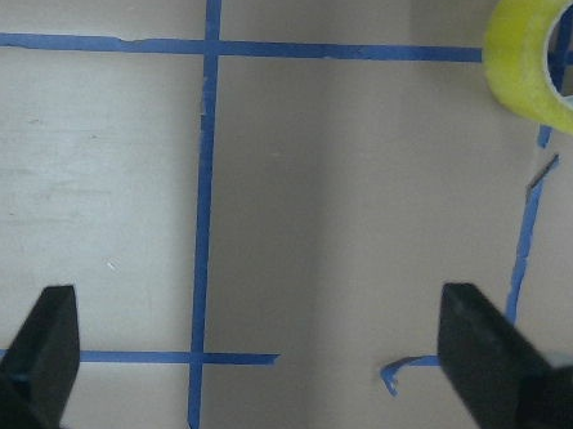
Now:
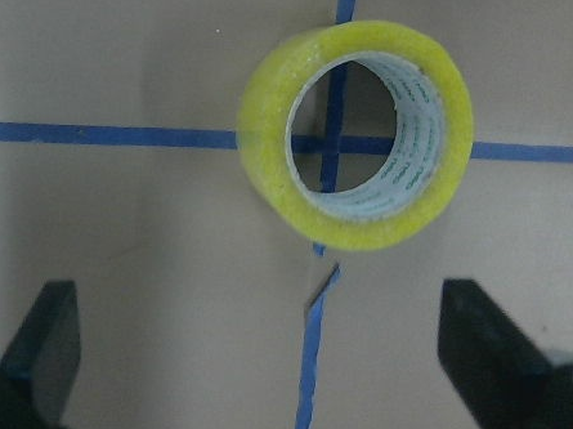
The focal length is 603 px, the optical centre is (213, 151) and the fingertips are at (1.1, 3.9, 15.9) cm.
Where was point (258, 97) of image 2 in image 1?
[518, 18]
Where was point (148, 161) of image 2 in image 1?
[411, 73]
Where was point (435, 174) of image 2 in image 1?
out of view
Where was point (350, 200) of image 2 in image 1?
out of view
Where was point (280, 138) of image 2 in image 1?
[540, 50]
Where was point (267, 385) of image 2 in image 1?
[490, 247]
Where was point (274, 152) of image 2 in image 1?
[535, 61]
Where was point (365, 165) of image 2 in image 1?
out of view
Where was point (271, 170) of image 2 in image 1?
[530, 75]
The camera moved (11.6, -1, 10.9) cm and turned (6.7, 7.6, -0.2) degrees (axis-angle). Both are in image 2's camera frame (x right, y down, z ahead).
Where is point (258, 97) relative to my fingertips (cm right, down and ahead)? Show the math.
In image 1: (518, 18)
Lens distortion: small
Corrected for the turn = (518, 18) rotated by (-6.7, -7.6, 0.2) degrees = (419, 97)
Disparity in x = 419 - 258 = 161 px
Pixels from centre = 419 - 213 = 206 px
Depth = (focal length * move right - pixels from centre * move ahead) / disparity = (603 * 11.6 - 206 * 10.9) / 161 = (6994.8 - 2245.4) / 161 = 4749.4 / 161 = 29.5 cm
Right of the camera = (x - centre x) * depth / focal length = (258 - 213) * 29.5 / 603 = 2.2 cm
Down from the camera = (y - centre y) * depth / focal length = (97 - 151) * 29.5 / 603 = -2.6 cm
Offset = (right, down, depth) - fingertips = (2.2, -2.6, 29.5) - (1.1, 3.9, 15.9) = (1.1, -6.5, 13.6) cm
Between the fingers? no
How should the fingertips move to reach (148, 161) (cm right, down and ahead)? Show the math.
In image 1: (411, 73)
Lens distortion: small
Corrected for the turn = (411, 73) rotated by (-6.7, -7.6, 0.2) degrees = (324, 146)
Disparity in x = 324 - 148 = 176 px
Pixels from centre = 324 - 213 = 111 px
Depth = (focal length * move right - pixels from centre * move ahead) / disparity = (603 * 11.6 - 111 * 10.9) / 176 = (6994.8 - 1209.9) / 176 = 5784.9 / 176 = 32.9 cm
Right of the camera = (x - centre x) * depth / focal length = (148 - 213) * 32.9 / 603 = -3.5 cm
Down from the camera = (y - centre y) * depth / focal length = (161 - 151) * 32.9 / 603 = 0.5 cm
Offset = (right, down, depth) - fingertips = (-3.5, 0.5, 32.9) - (1.1, 3.9, 15.9) = (-4.6, -3.4, 17.0) cm
Between the fingers? no
